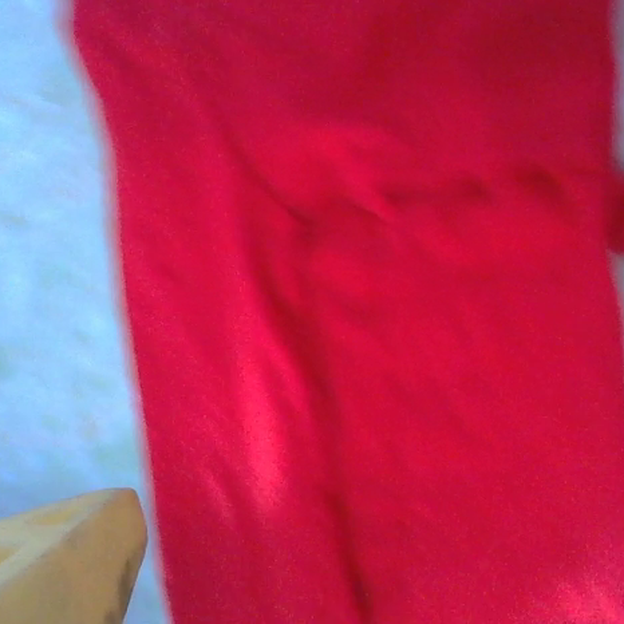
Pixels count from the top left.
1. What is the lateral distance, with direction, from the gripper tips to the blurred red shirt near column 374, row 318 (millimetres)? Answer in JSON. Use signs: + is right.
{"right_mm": -3}
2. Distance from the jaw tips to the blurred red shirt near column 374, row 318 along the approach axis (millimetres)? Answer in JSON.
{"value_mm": 138}
